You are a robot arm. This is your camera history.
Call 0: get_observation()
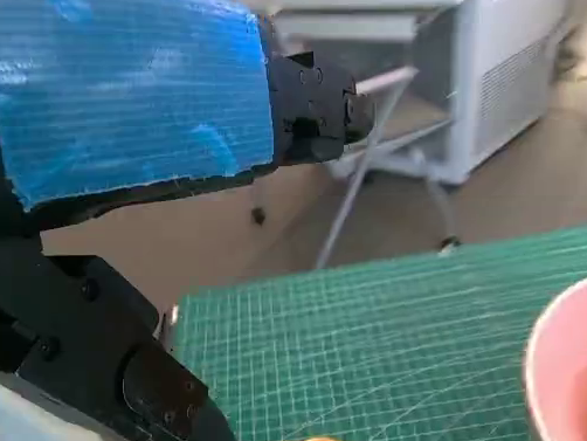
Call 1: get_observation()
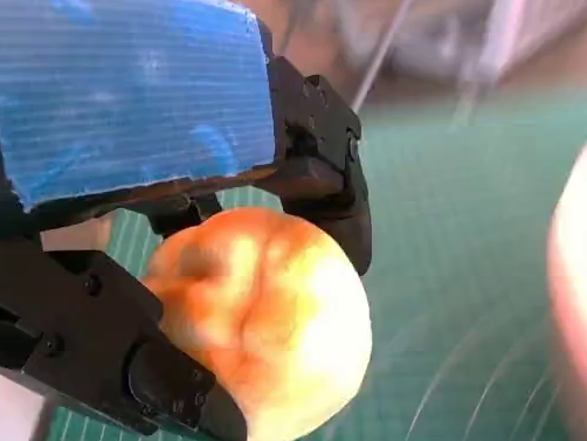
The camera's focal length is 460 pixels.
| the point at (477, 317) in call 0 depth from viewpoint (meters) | 0.361 |
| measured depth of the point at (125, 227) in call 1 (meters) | 0.309 |
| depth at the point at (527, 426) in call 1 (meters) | 0.191 |
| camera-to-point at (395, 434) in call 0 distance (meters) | 0.294 |
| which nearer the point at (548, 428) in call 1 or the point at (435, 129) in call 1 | point at (548, 428) in call 1 |
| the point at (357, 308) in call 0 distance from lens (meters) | 0.385 |
